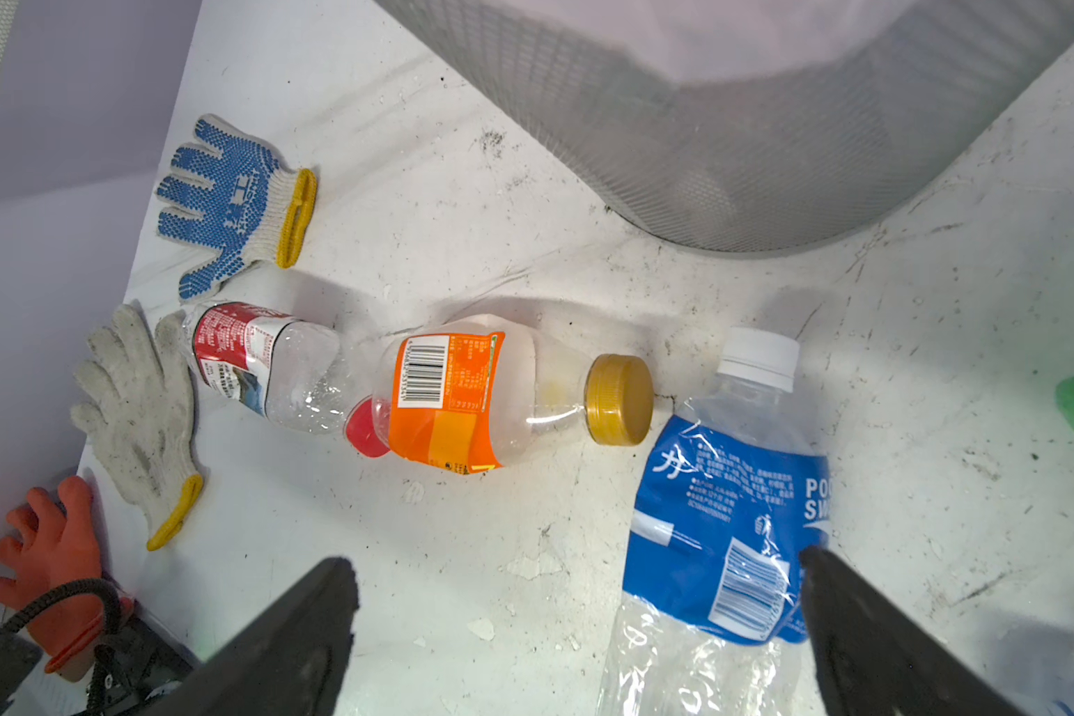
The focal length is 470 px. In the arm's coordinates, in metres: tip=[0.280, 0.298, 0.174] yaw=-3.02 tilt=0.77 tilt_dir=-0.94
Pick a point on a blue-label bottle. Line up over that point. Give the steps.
Blue-label bottle: pixel (721, 519)
Spot straight below the gripper: (681, 489)
Gap right in the image ≈ 0.015 m
Gap up in the image ≈ -0.010 m
Image right, in the arm's axes = (cos(yaw), sin(yaw)) = (cos(-3.02), sin(-3.02)) = (-0.993, -0.121)
Image up, in the arm's axes = (-sin(yaw), cos(yaw)) = (0.121, -0.993)
Move = gap right * image right + gap up * image up = 0.015 * (-0.993, -0.121) + (-0.010) * (0.121, -0.993) = (-0.016, 0.008) m
Goal = tip + move = (0.280, 0.298) + (-0.016, 0.008) = (0.264, 0.306) m
Distance to move = sqrt((-0.016)^2 + 0.008^2) = 0.018 m
Lined up to begin with (within 0.02 m)? 0.018 < 0.02, so yes
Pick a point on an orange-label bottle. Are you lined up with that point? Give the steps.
Orange-label bottle: pixel (469, 396)
Spot straight below the gripper: (681, 489)
Gap right in the image ≈ -0.115 m
Gap up in the image ≈ 0.036 m
Image right, in the arm's axes = (cos(yaw), sin(yaw)) = (cos(-3.02), sin(-3.02)) = (-0.993, -0.121)
Image up, in the arm's axes = (-sin(yaw), cos(yaw)) = (0.121, -0.993)
Move = gap right * image right + gap up * image up = -0.115 * (-0.993, -0.121) + 0.036 * (0.121, -0.993) = (0.119, -0.022) m
Goal = tip + move = (0.280, 0.298) + (0.119, -0.022) = (0.399, 0.276) m
Distance to move = sqrt(0.119^2 + (-0.022)^2) = 0.121 m
Lined up (within 0.02 m)? 0.121 >= 0.02, so no
